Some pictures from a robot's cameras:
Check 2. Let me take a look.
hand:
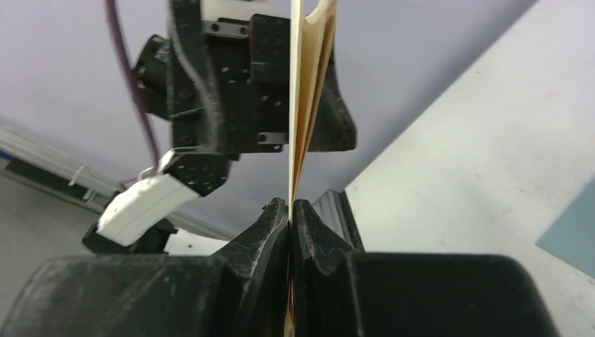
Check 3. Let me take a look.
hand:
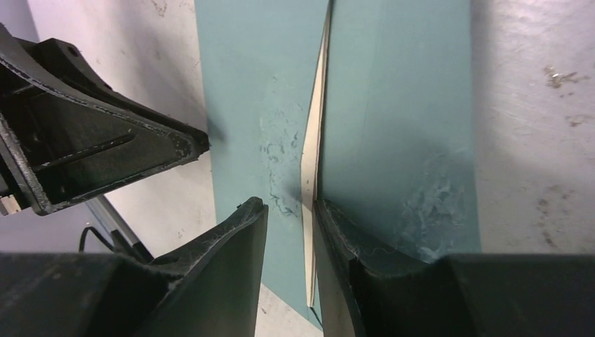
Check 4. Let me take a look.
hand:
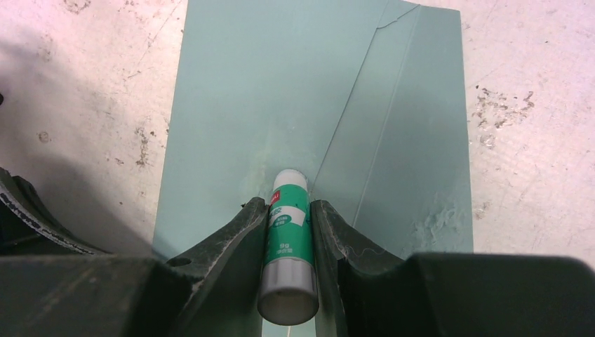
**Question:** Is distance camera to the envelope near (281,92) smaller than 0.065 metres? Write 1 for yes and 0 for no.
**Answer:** 0

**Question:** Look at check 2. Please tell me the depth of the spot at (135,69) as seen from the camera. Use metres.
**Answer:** 0.269 metres.

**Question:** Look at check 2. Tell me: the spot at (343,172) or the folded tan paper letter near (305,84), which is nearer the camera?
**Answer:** The folded tan paper letter near (305,84).

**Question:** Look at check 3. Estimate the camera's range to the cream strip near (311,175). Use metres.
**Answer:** 0.147 metres.

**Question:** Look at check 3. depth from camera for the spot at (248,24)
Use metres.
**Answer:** 0.145 metres.

